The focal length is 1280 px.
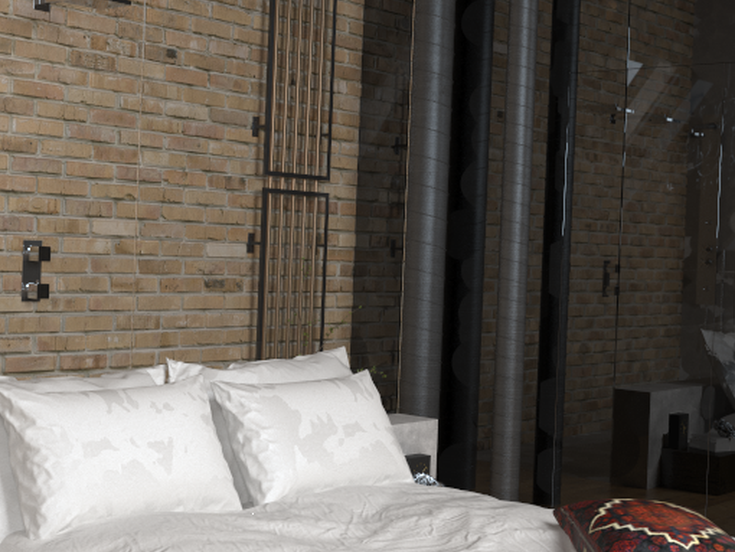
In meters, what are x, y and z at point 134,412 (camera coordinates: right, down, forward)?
(-0.64, 0.38, 3.52)

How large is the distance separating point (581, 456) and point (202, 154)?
7.80ft

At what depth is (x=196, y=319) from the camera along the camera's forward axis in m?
4.41

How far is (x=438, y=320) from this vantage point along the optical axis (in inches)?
239

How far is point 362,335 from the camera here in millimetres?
5085

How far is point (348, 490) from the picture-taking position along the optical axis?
395 centimetres

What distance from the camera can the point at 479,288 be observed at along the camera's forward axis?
6113 mm

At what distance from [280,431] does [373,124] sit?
1616 millimetres

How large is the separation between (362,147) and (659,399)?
5.60 ft

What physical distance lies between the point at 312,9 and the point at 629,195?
1.71m

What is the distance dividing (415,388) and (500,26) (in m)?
1.76

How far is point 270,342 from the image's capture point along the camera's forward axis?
4691 millimetres

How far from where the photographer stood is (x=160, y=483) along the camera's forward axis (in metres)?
3.48

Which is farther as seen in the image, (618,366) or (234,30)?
(618,366)

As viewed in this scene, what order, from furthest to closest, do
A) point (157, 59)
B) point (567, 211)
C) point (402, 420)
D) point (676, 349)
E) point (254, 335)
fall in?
point (567, 211) > point (676, 349) > point (402, 420) > point (254, 335) > point (157, 59)

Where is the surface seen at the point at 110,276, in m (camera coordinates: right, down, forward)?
(-0.83, 0.00, 4.12)

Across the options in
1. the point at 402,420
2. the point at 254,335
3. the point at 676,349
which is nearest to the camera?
the point at 254,335

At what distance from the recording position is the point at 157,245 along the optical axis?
14.0 feet

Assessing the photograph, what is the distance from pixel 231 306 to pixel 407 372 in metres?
1.70

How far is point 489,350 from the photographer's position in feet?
19.9

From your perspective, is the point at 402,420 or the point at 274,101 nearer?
the point at 274,101

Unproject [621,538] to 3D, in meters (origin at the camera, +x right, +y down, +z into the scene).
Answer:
(0.60, 0.62, 3.04)

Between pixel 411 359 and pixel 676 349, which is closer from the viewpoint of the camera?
pixel 676 349
